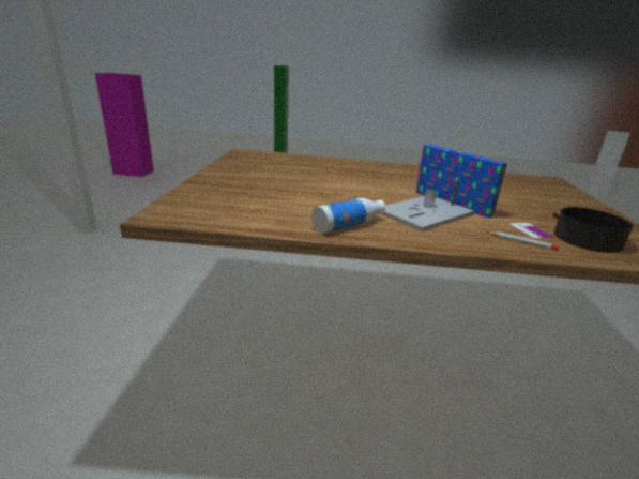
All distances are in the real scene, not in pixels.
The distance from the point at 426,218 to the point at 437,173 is 20.2cm.
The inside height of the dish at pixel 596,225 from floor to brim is 4.5cm.
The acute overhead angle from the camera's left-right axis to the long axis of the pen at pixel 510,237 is 29°.
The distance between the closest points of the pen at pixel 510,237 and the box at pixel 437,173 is 10.9cm.
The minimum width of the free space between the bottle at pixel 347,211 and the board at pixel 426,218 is 2.1cm.
